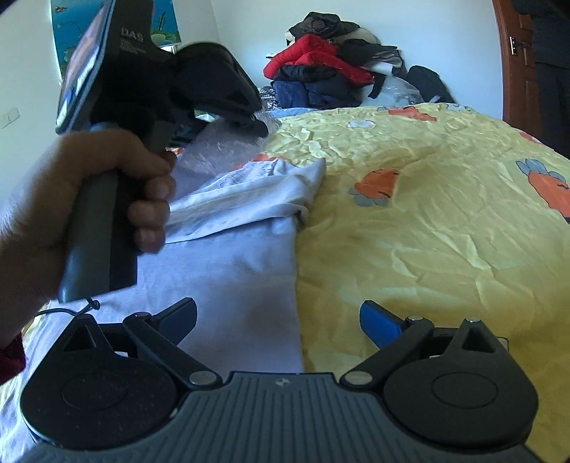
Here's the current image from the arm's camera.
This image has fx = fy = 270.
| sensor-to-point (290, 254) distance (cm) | 21 |
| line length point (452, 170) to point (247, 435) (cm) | 36 |
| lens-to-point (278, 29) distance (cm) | 185 |
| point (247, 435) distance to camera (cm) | 4 |
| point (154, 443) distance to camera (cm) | 3 |
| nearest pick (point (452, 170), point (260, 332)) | point (260, 332) |
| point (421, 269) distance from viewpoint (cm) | 18 |
